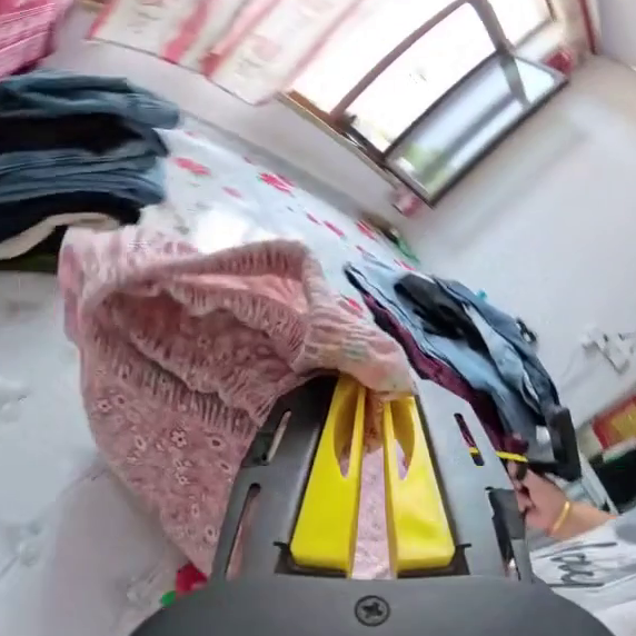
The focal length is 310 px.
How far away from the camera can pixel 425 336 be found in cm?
100.0

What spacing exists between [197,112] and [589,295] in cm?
250.2

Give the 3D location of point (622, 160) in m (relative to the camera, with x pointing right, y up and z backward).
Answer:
(1.879, 1.163, -1.280)

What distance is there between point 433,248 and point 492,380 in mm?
1683

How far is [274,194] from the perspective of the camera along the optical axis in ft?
4.413

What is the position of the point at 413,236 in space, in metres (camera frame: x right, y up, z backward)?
(0.742, 0.678, -2.428)

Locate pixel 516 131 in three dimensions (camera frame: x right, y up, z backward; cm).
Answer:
(134.4, 143.4, -178.6)

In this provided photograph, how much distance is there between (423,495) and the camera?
0.212 feet

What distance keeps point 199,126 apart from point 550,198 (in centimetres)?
214.9

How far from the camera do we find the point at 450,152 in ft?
6.885

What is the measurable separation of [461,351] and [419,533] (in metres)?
1.004

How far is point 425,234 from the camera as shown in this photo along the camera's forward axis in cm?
235.1

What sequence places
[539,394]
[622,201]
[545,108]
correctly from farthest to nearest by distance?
[545,108] → [622,201] → [539,394]

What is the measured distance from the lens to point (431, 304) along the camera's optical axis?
1058 millimetres

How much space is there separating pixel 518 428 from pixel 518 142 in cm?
210.0

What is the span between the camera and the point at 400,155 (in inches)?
89.00

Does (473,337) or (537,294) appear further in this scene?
(537,294)

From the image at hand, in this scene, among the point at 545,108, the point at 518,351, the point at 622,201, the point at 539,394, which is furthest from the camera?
the point at 545,108

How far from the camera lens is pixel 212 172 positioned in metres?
1.099

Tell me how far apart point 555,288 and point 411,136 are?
5.043ft

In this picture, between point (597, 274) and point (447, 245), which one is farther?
point (447, 245)

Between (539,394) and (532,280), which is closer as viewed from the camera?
(539,394)

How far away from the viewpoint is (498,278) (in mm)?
1955
